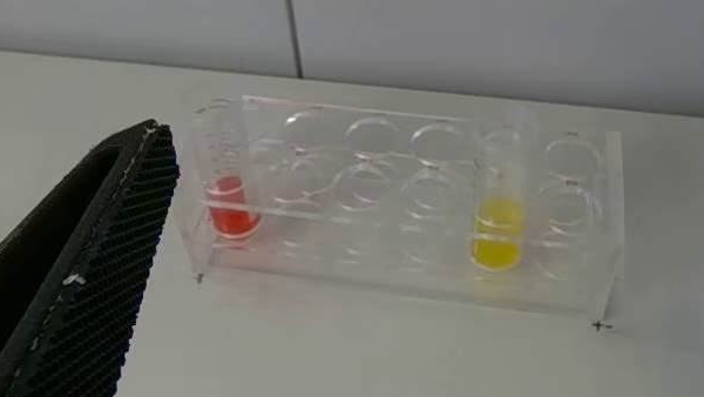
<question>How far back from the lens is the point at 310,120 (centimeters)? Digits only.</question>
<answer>45</answer>
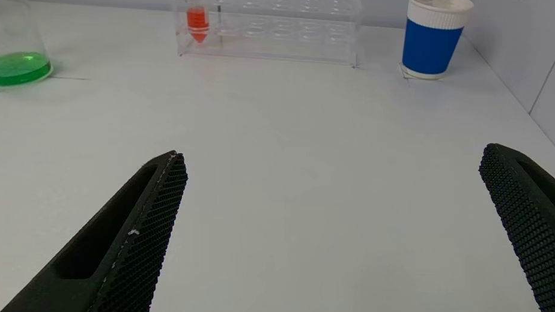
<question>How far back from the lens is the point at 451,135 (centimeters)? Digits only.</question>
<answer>39</answer>
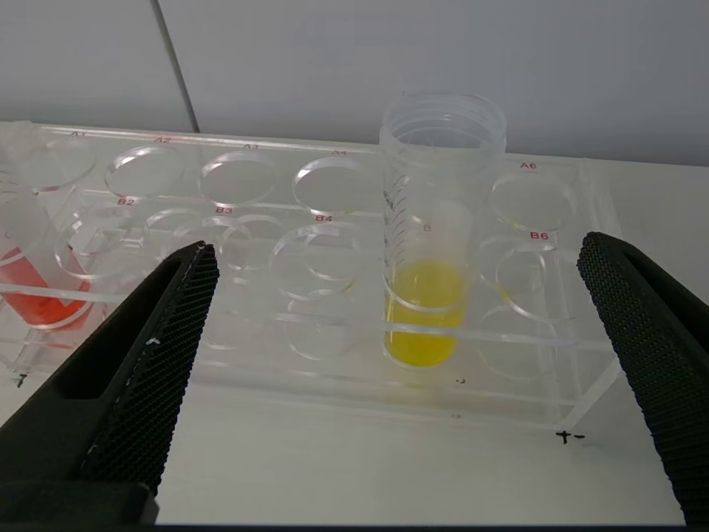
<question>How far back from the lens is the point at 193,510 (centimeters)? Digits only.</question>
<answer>17</answer>
